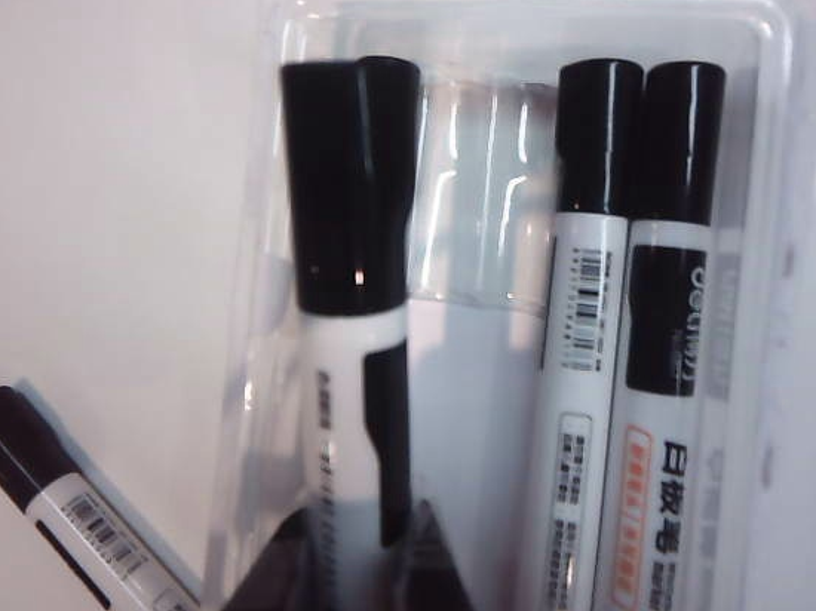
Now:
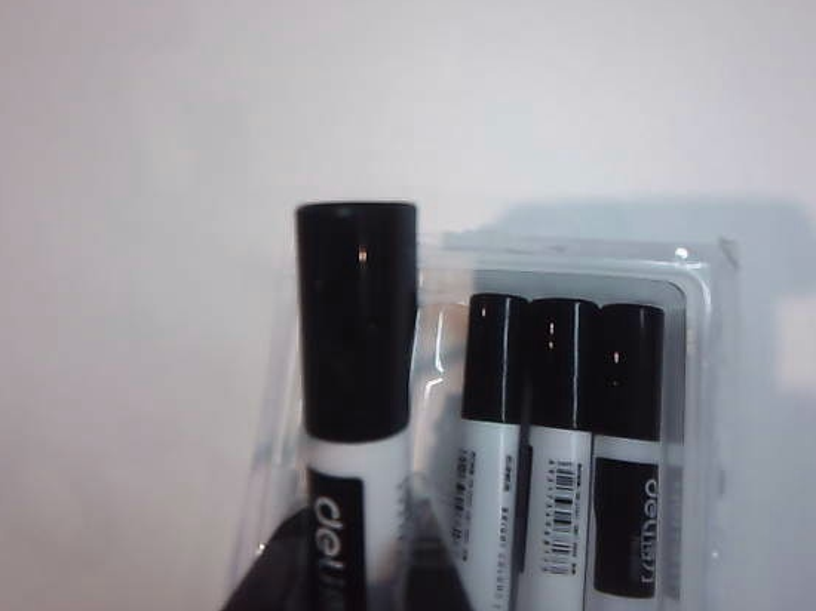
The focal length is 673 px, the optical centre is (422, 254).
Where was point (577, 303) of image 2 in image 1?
[616, 64]
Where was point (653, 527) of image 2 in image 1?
[698, 321]
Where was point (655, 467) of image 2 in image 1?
[703, 255]
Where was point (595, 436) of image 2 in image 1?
[633, 220]
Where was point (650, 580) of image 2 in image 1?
[691, 378]
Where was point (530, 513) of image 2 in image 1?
[551, 305]
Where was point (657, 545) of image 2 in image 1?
[701, 340]
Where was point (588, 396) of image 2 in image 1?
[626, 176]
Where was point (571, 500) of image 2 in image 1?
[598, 292]
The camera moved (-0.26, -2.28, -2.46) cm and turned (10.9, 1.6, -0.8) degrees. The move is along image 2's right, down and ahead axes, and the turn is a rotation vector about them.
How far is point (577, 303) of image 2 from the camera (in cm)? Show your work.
In image 1: (616, 64)
Lens distortion: small
With the camera's turn undone = (616, 64) rotated by (-10.9, -1.6, 0.8) degrees = (591, 200)
Disparity in y = 200 − 303 = -103 px
Pixels from centre = 200 − 254 = -54 px
Depth = (focal length × move down − pixels from centre × move ahead) ÷ disparity = (673 × (-2.28) − (-54) × (-2.46)) ÷ (-103) = (-1534.44 − 132.84) ÷ (-103) = -1667.28 ÷ (-103) = 16.2 cm
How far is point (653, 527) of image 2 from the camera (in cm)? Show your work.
In image 1: (698, 321)
Lens distortion: small
With the camera's turn undone = (698, 321) rotated by (-10.9, -1.6, 0.8) degrees = (684, 457)
Disparity in y = 457 − 527 = -70 px
Pixels from centre = 457 − 254 = 203 px
Depth = (focal length × move down − pixels from centre × move ahead) ÷ disparity = (673 × (-2.28) − 203 × (-2.46)) ÷ (-70) = (-1534.44 − (-499.38)) ÷ (-70) = -1035.06 ÷ (-70) = 14.8 cm
